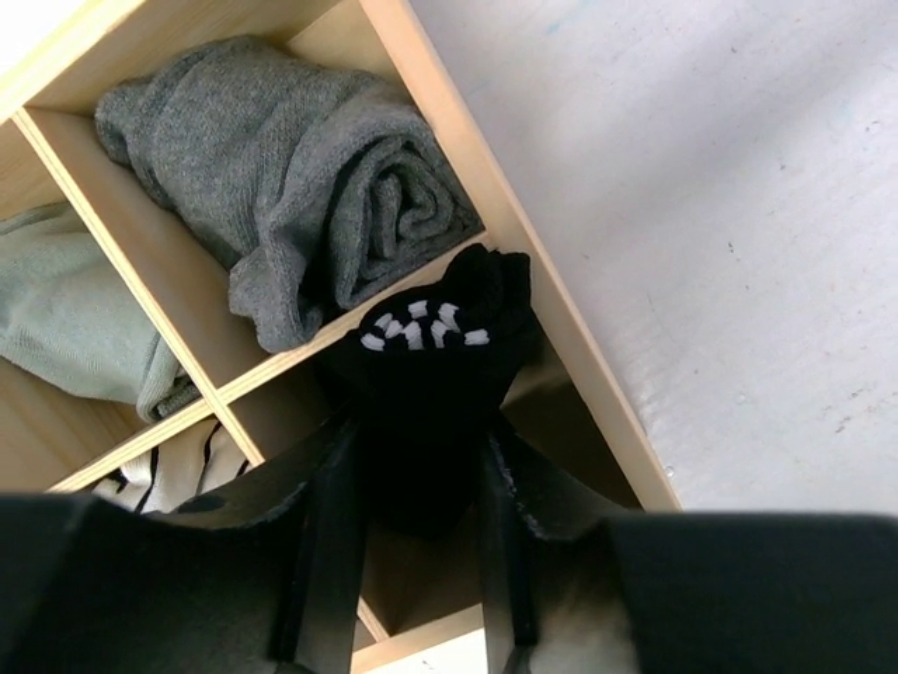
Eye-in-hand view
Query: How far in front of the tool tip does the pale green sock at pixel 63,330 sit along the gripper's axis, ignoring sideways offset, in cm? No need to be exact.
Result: 1
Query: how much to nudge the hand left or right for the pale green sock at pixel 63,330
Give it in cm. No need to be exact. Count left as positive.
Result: +10
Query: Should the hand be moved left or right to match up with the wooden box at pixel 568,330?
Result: right
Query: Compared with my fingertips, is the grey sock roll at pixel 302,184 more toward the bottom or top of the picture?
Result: top
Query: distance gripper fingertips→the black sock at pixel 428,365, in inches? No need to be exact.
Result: 2
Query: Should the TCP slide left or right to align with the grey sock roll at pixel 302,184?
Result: left
